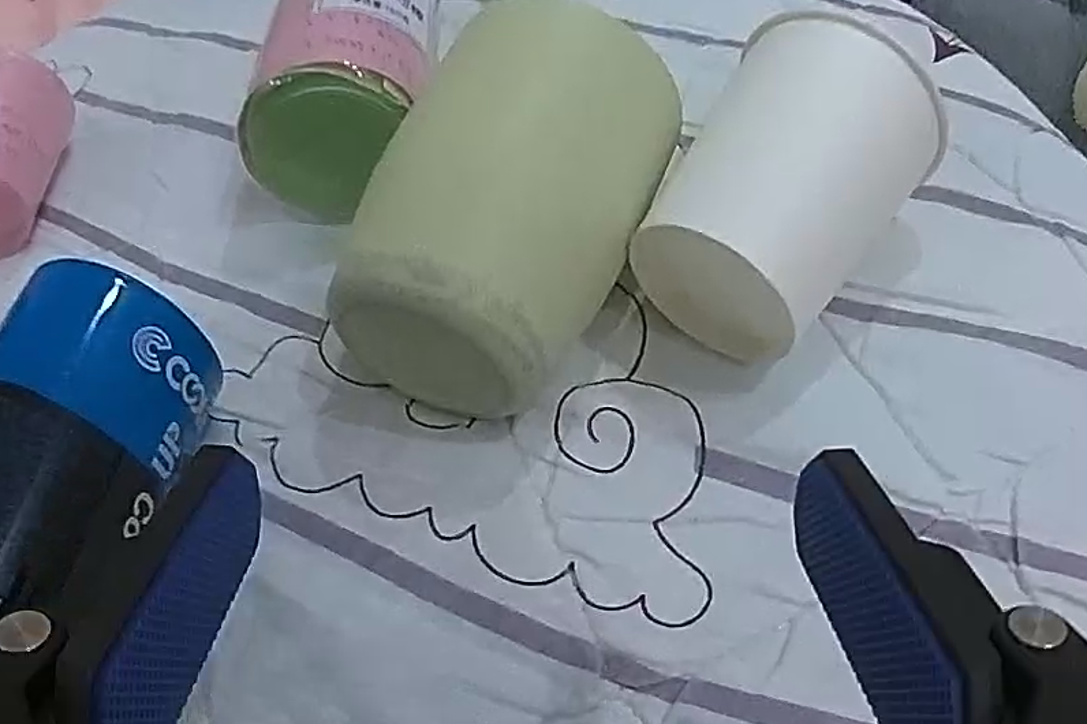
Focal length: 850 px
If this image were shown on a transparent display and viewed from its front, is the pale green cup near (511, 190) to the right or left of the white paper cup near (829, 123)? Answer: Left
If a strip of tape covers one side edge of the picture far enough to hide the white paper cup near (829, 123) but not the pale green cup near (511, 190), which edge is it on: right or left? Answer: Right
